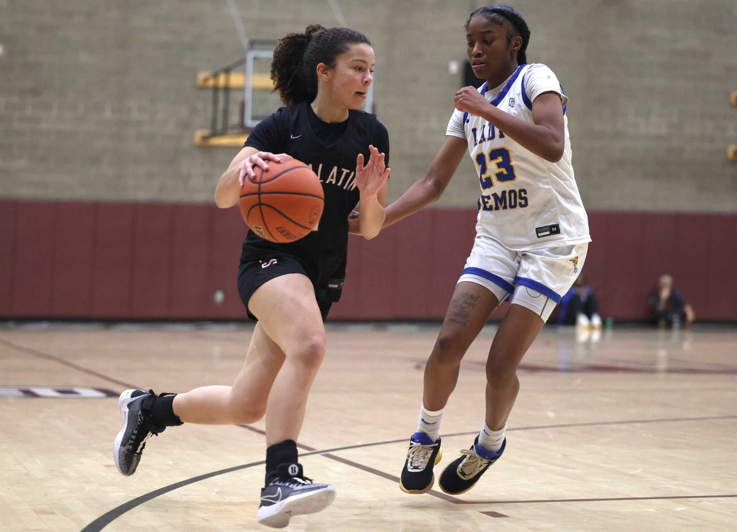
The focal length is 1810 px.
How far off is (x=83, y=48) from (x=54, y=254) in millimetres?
3271

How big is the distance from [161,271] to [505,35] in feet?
73.2

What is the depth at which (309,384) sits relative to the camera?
5922 mm

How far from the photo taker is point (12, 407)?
11.2 metres

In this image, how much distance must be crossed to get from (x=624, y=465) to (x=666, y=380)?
26.0ft

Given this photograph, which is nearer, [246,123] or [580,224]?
[580,224]

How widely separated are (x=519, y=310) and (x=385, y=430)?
3.44 m

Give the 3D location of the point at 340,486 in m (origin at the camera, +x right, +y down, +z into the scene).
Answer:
(-0.11, 0.89, 7.31)

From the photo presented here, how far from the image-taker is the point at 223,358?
60.3 ft

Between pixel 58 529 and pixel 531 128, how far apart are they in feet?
7.37

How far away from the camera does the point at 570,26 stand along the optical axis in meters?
31.8

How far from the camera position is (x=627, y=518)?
6426 mm

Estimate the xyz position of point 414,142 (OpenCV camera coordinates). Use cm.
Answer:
(78, -210, 3081)

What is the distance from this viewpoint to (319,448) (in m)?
8.98

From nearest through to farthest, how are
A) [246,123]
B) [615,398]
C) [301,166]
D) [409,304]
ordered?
1. [301,166]
2. [615,398]
3. [246,123]
4. [409,304]

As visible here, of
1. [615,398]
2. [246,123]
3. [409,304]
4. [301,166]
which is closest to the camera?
[301,166]

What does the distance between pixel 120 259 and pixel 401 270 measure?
5.03 metres

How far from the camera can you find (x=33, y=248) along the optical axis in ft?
91.6

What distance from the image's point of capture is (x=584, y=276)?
32.5 metres

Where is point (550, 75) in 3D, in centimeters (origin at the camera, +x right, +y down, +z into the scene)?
(71, -74, 705)

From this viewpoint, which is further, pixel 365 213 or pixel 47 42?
pixel 47 42

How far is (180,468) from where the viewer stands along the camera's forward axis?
26.0ft

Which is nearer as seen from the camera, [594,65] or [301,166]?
[301,166]
